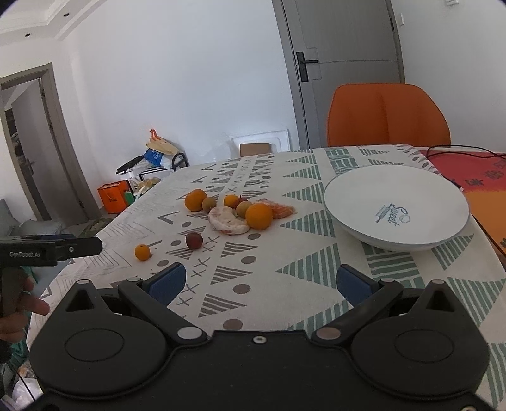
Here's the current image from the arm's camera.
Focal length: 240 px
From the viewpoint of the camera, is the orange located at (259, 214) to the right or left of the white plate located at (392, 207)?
left

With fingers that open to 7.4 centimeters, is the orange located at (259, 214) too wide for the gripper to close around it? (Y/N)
N

